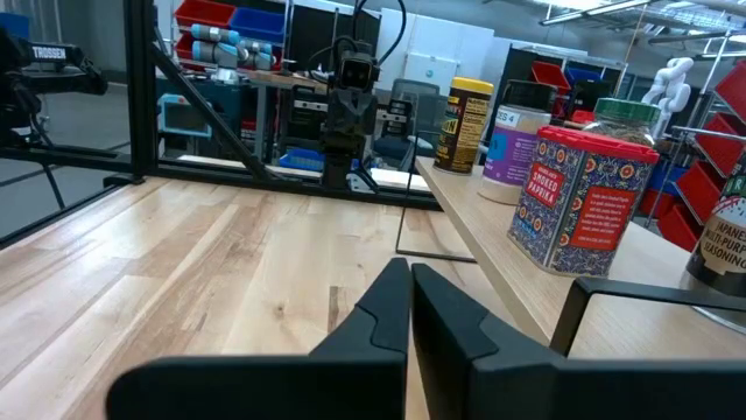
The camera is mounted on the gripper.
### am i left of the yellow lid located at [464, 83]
yep

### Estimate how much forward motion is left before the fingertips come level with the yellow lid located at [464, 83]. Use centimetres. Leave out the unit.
35.1

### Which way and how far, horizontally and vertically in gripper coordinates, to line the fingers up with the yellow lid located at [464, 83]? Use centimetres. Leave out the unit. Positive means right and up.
(9.0, 4.4)

